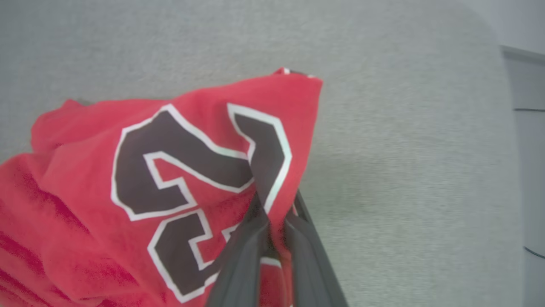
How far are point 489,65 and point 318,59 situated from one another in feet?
0.689

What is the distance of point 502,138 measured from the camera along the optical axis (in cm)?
20.9

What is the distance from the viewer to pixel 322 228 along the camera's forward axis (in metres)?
0.173

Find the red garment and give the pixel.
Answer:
(72, 136)

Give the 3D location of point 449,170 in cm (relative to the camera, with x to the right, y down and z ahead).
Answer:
(16.8, 1.6, 19.6)

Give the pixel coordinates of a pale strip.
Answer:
(527, 179)

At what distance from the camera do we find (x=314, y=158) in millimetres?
185

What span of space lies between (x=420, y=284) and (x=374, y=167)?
104mm

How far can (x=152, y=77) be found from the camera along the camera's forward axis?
0.623 ft

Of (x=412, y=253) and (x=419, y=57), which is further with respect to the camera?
(x=419, y=57)

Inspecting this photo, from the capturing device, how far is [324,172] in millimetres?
184

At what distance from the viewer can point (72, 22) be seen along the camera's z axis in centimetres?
20.3

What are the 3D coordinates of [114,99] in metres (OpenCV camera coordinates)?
(-0.140, -0.048, 0.182)

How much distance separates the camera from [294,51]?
0.210 metres

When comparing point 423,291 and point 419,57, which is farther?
point 419,57

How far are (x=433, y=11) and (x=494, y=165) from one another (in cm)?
19.5

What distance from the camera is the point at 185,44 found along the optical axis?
202 millimetres

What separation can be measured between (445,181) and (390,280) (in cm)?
10.4

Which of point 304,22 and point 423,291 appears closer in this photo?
point 423,291
